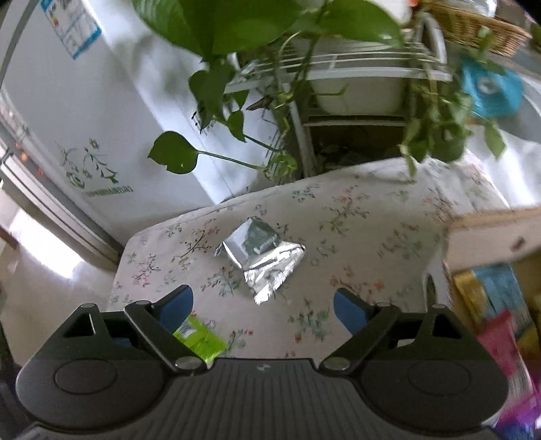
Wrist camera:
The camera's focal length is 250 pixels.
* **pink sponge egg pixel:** not in frame
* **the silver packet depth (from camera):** 252 millimetres
